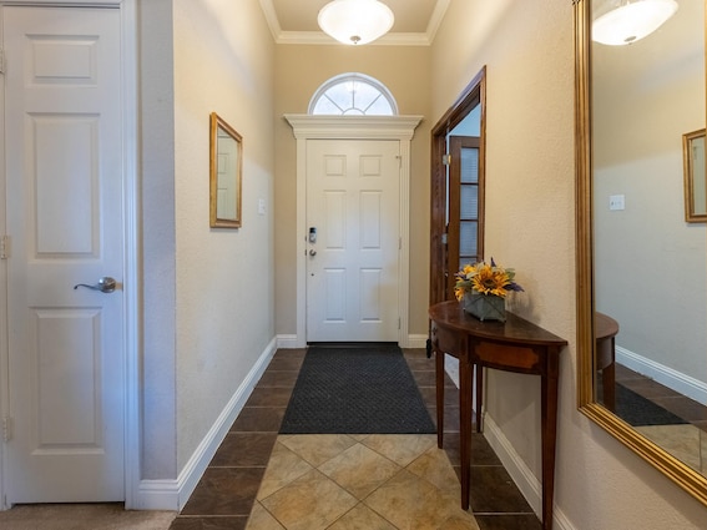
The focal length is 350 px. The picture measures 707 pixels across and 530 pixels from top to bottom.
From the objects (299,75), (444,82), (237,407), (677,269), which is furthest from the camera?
(299,75)

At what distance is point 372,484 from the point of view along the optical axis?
163cm

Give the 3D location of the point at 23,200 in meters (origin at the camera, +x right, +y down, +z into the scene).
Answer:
(-1.34, -0.26, 1.44)

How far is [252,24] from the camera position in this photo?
8.56 feet

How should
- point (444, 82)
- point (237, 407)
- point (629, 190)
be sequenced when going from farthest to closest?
point (444, 82) > point (237, 407) > point (629, 190)

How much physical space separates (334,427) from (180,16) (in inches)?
86.0

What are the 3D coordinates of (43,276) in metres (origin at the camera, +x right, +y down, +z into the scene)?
(-1.27, 0.05, 1.45)

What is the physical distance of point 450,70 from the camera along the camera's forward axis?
2.70 m

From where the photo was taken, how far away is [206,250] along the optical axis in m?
1.79

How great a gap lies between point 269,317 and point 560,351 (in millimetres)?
2532

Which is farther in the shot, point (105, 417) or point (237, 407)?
point (237, 407)

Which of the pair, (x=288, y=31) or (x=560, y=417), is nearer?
(x=560, y=417)

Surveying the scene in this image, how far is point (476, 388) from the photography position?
6.51 ft

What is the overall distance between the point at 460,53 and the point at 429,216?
55.4 inches

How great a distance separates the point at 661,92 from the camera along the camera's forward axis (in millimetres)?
863

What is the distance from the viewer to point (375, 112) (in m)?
3.54

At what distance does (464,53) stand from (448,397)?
2.36 meters

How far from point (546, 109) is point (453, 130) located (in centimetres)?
181

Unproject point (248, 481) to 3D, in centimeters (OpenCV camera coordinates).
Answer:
(-49, 102, 165)

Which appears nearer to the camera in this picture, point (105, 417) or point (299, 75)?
point (105, 417)

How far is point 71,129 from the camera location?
1437mm

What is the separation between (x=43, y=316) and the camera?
146cm

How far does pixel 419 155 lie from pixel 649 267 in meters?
2.74
